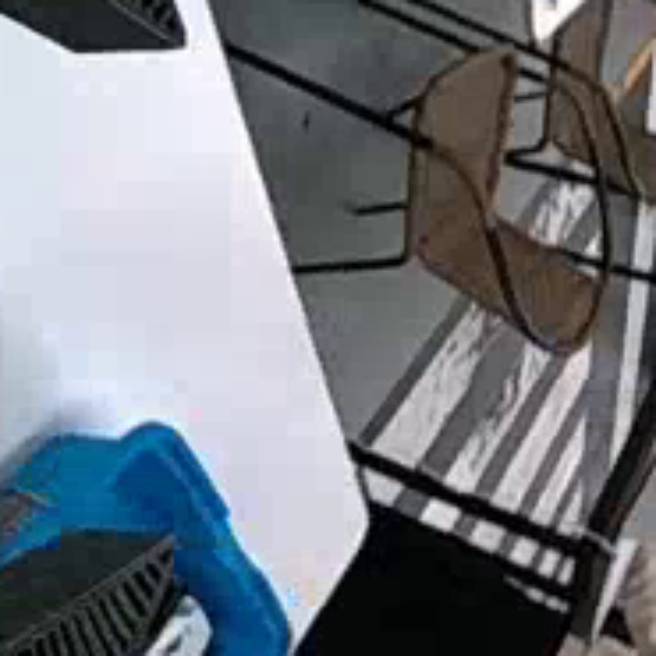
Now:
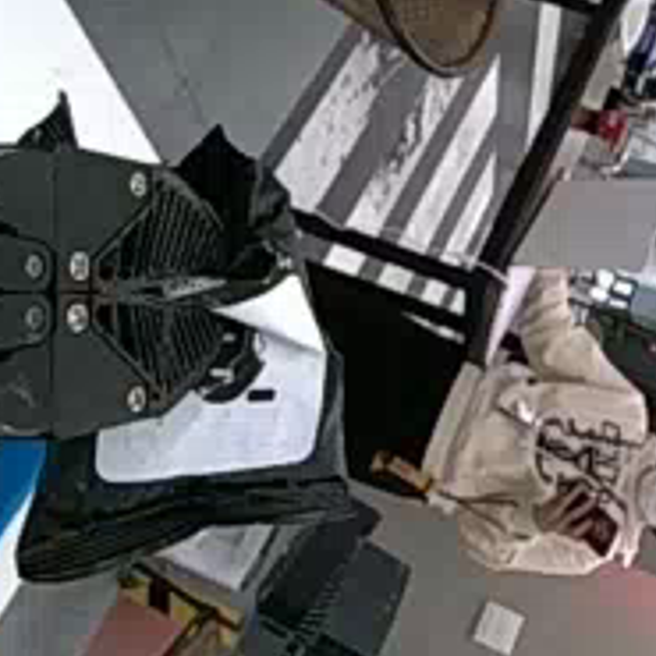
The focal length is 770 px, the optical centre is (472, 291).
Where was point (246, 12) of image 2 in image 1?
[375, 287]
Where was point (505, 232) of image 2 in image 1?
[612, 501]
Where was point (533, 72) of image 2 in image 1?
[624, 337]
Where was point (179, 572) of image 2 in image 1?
out of view
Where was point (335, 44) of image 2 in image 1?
[445, 314]
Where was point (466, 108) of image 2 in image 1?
[560, 369]
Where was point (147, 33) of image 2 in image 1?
hidden
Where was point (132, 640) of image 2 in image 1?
out of view
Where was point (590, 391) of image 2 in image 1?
out of view
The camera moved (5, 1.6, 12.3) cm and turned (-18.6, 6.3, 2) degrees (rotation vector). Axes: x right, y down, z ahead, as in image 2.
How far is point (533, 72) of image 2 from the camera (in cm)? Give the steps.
Same point in image 1: (624, 337)
Lens distortion: small
Without the rotation = (624, 337) rotated by (18.6, -6.3, -2) degrees = (538, 79)
Shift in y = 79 - 72 = 7 px, too small to triangulate
Depth ≈ 594.5 cm
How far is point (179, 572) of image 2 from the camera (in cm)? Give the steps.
Same point in image 1: out of view, so can't triangulate
Depth ≈ 245.5 cm
